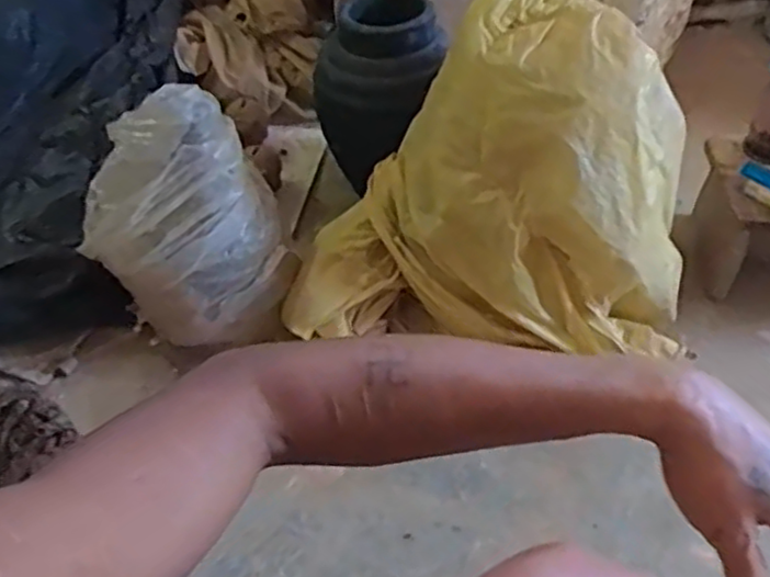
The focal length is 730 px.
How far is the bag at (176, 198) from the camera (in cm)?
90.3
